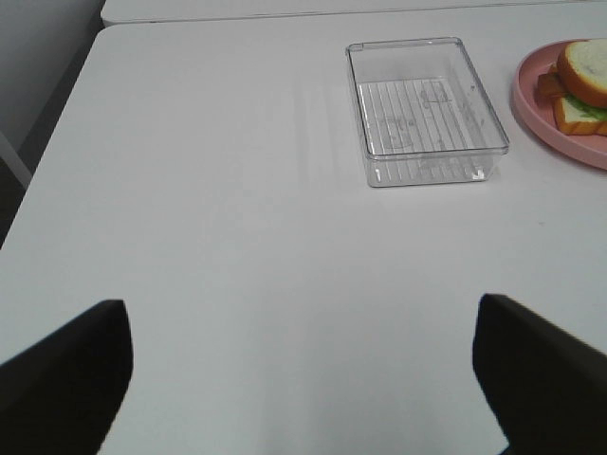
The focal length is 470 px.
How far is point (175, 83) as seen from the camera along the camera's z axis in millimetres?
590

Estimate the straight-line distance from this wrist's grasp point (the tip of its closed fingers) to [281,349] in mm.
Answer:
256

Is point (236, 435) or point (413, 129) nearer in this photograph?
point (236, 435)

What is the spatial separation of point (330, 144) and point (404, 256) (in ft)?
0.52

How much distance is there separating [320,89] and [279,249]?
24.0cm

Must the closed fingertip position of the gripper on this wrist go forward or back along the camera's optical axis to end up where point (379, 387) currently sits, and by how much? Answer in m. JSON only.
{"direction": "forward", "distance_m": 0.223}

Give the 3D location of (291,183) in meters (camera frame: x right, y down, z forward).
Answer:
(-0.010, -0.024, 0.477)

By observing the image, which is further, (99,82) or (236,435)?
(99,82)

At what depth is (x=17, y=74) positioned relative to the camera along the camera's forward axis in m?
0.62

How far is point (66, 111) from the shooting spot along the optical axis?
56.1cm

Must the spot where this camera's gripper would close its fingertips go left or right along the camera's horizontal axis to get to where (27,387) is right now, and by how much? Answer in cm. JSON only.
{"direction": "left", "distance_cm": 4.5}

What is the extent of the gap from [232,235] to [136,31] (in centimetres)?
40.0

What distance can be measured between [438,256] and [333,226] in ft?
0.32

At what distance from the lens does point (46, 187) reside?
0.48m

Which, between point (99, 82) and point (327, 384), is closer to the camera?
point (327, 384)

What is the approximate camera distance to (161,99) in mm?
571

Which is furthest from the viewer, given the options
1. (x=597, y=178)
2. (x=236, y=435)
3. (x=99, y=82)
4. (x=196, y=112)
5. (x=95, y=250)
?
(x=99, y=82)

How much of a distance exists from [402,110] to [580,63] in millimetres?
186

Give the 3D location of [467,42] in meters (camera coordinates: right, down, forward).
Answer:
(0.221, -0.220, 0.630)

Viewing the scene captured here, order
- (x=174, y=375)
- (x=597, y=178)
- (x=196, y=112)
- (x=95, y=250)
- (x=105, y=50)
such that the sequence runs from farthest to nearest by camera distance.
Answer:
(x=105, y=50) > (x=196, y=112) > (x=597, y=178) > (x=95, y=250) > (x=174, y=375)

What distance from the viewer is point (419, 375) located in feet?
1.14

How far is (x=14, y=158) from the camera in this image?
63.8 cm

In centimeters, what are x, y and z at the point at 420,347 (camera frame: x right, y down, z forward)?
(9.2, 10.8, 36.2)

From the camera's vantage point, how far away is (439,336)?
0.37 m

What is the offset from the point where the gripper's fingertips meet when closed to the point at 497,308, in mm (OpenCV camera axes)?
(45, -8, -12)

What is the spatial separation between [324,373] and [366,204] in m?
0.17

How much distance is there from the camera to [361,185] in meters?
0.47
